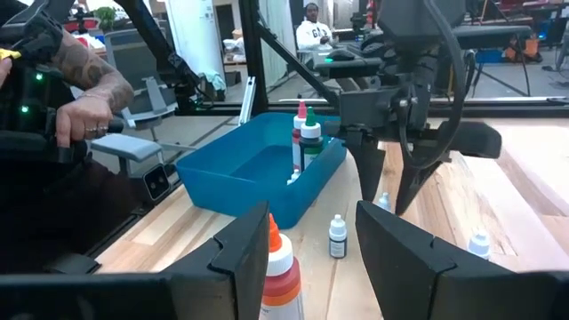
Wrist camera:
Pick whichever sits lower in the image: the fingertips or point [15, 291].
Point [15, 291]
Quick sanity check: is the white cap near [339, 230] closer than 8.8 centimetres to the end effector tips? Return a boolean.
False
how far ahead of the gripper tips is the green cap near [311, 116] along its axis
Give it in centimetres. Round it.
30
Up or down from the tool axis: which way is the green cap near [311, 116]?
down
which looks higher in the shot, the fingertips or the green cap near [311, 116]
The green cap near [311, 116]
